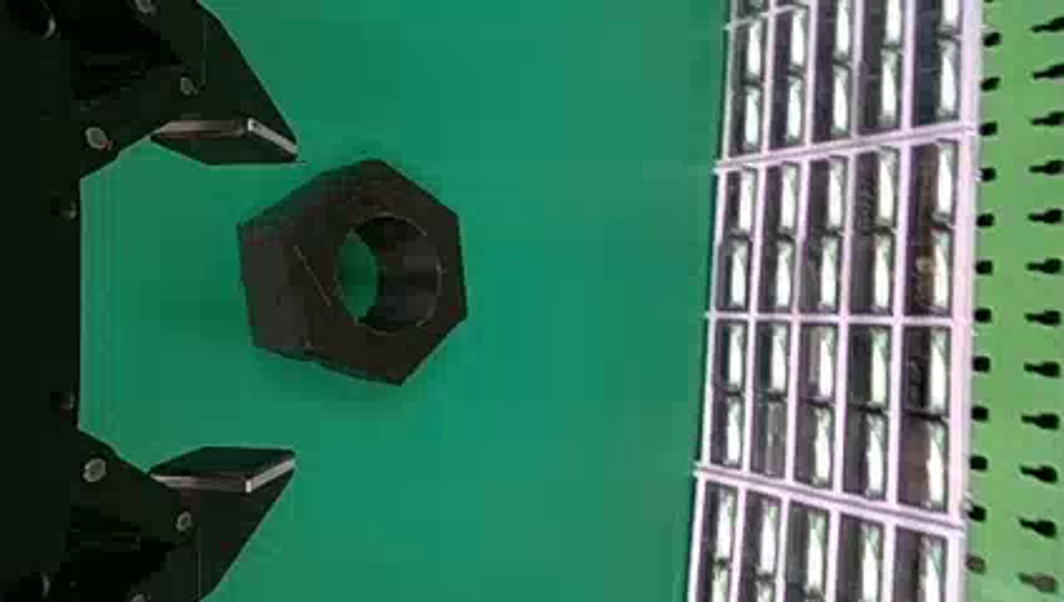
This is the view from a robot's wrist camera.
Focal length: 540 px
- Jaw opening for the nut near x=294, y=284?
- around 9.2 centimeters
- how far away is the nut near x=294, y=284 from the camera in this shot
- around 20.4 centimeters
